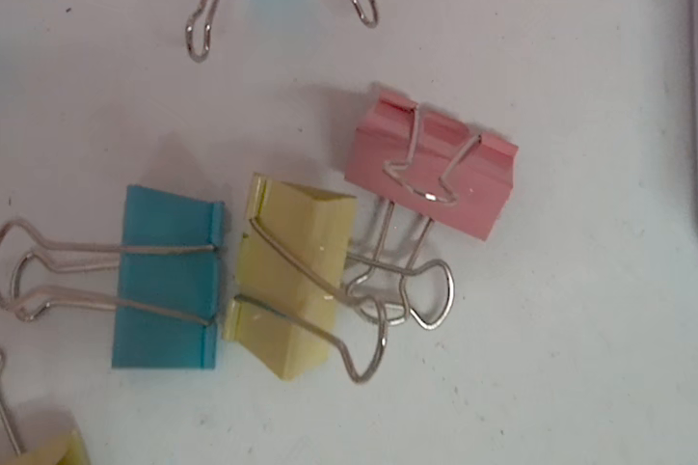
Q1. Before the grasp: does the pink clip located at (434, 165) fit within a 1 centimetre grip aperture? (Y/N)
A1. N.

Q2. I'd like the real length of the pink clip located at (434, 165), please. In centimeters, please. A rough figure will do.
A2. 5 centimetres.

